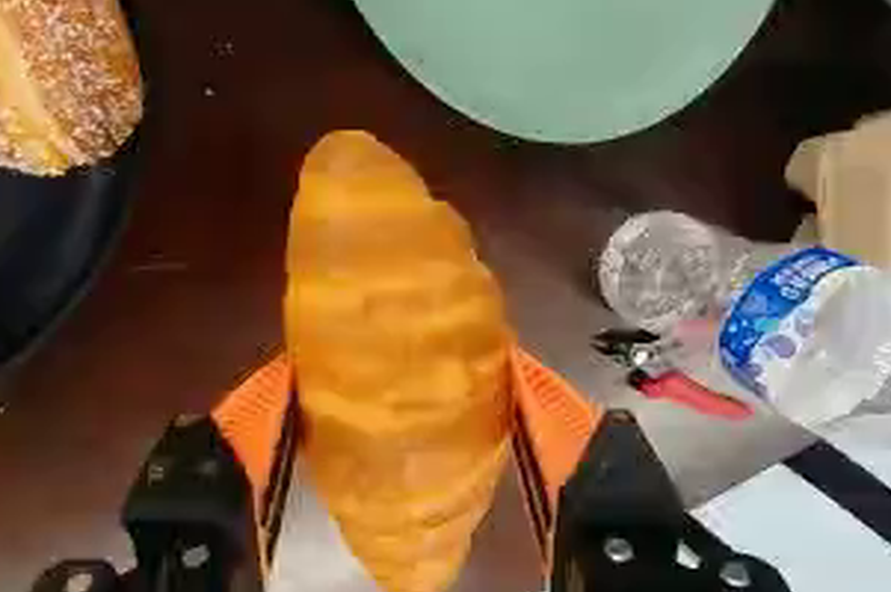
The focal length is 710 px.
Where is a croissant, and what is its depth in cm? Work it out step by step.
Pixel: (404, 365)
Edge pixels: (291, 367), (510, 367)
Size in pixels = 510 - 291 = 219 px
Actual size ≈ 5.6 cm
Depth = focal length · actual size / size in pixels = 710 · 5.6 / 219 = 18.2 cm
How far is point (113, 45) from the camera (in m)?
0.213
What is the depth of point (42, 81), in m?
0.203
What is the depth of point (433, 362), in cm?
17.1
